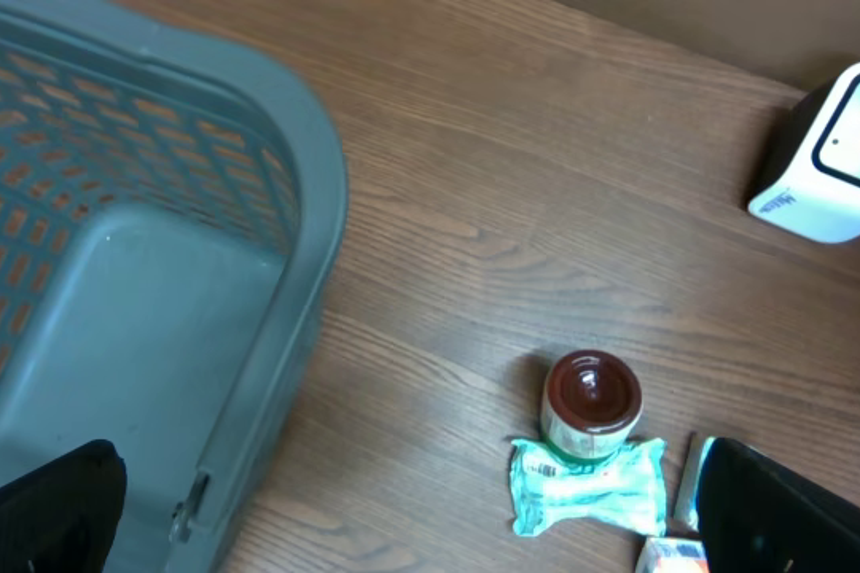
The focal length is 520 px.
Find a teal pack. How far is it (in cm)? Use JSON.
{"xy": [610, 491], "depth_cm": 40.8}
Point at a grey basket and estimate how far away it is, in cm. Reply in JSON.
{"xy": [115, 180], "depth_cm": 40.5}
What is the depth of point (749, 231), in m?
0.474
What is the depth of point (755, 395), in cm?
44.8
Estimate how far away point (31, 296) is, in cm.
42.3
